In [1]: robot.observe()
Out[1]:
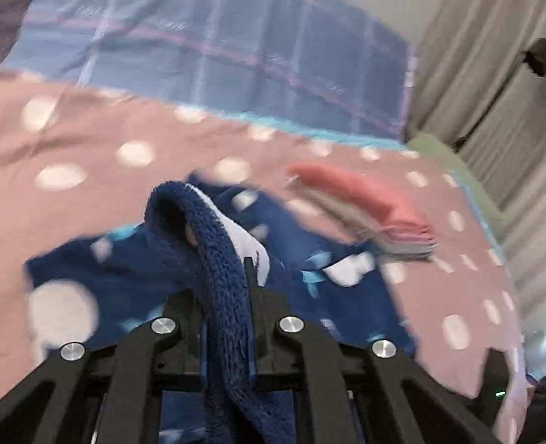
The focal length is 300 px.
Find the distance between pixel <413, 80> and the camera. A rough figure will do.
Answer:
around 1198 mm
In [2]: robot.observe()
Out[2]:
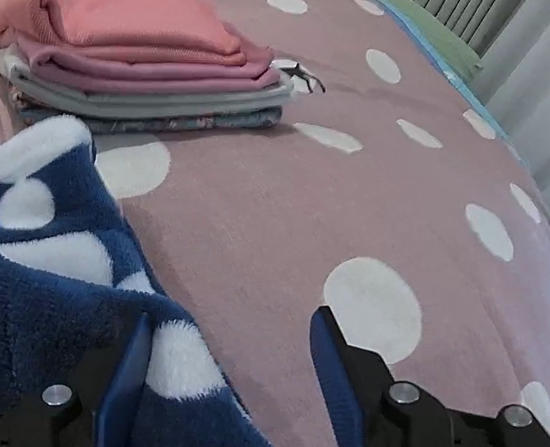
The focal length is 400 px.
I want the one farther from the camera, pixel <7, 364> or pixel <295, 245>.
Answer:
pixel <295, 245>
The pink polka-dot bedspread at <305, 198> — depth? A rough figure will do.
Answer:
around 280 mm
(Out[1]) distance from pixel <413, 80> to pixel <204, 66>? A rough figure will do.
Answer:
around 1003 mm
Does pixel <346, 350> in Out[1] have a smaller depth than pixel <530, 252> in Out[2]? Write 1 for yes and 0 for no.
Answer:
1
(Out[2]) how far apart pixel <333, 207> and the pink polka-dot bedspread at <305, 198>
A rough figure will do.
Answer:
around 23 mm
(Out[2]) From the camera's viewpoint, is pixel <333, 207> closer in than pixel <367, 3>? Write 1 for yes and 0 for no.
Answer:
1
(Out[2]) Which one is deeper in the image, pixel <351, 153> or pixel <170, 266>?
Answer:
pixel <351, 153>
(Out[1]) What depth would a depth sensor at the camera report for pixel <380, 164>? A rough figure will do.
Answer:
around 881 mm
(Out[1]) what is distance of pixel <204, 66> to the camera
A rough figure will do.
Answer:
around 737 mm
